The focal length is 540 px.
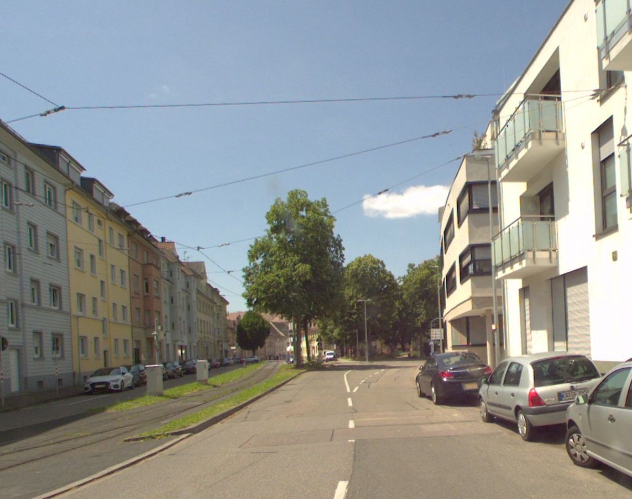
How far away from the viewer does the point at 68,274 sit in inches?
1561

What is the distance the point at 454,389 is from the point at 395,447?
20.7 ft

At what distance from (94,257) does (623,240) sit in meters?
41.3

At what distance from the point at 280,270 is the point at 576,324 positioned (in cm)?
4030

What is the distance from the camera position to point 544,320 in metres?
15.3

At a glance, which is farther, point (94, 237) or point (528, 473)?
point (94, 237)

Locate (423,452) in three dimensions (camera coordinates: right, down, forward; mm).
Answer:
(1660, 3072, 7790)

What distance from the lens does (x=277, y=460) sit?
8075mm

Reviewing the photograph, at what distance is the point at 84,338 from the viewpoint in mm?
41603

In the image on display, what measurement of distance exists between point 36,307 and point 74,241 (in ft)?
27.0

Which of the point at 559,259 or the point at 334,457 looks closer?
the point at 334,457

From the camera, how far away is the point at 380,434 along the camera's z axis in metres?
9.88

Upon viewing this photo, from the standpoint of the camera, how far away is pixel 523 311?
1763 cm

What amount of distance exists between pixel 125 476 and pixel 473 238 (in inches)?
814

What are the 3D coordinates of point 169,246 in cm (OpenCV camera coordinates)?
(-1857, 14, 7901)

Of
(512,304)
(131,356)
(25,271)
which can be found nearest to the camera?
(512,304)

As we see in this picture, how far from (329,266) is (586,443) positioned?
153 feet

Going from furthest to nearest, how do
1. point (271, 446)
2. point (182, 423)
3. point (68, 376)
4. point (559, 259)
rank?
point (68, 376), point (559, 259), point (182, 423), point (271, 446)

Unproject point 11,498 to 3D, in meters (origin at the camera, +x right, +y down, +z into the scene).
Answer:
(-3.68, 3.08, 7.15)

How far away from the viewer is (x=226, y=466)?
25.6ft

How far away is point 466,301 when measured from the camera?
2633 cm

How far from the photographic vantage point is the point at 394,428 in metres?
10.5
